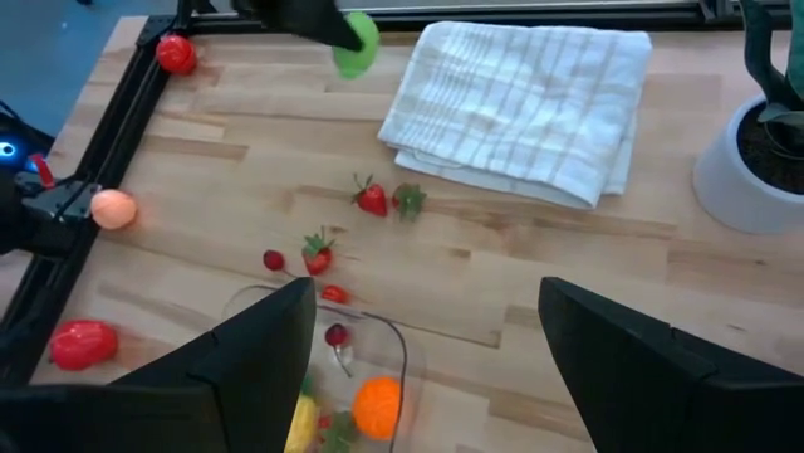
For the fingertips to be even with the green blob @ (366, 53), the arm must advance 34.7 centimetres.
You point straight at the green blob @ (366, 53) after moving 4.4 centimetres to the left and 7.4 centimetres up.
